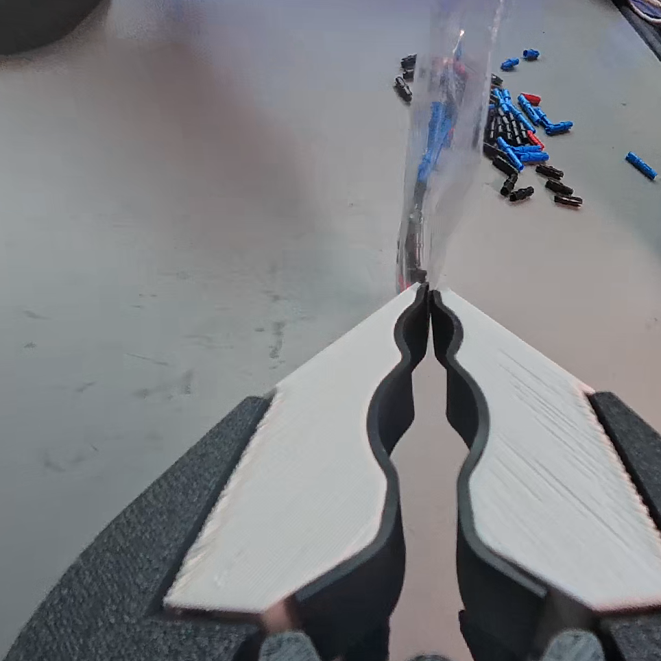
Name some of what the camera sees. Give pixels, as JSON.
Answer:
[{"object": "small clear bag", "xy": [453, 114]}]

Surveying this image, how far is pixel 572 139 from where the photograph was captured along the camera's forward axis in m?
0.340

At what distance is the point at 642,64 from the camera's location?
1.466 ft

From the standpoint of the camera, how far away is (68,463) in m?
0.168

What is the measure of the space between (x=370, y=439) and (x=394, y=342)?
0.029 metres

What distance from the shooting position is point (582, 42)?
0.435 m

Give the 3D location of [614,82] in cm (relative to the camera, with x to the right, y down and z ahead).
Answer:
(22.6, -19.7, 40.8)

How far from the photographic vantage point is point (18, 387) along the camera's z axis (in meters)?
0.178

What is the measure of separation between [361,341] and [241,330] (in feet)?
0.327

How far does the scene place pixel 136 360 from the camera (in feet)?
0.622

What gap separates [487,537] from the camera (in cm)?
6.8

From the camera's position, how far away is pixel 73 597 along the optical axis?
0.231 feet

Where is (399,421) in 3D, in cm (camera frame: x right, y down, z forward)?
(1.4, 1.8, 10.5)
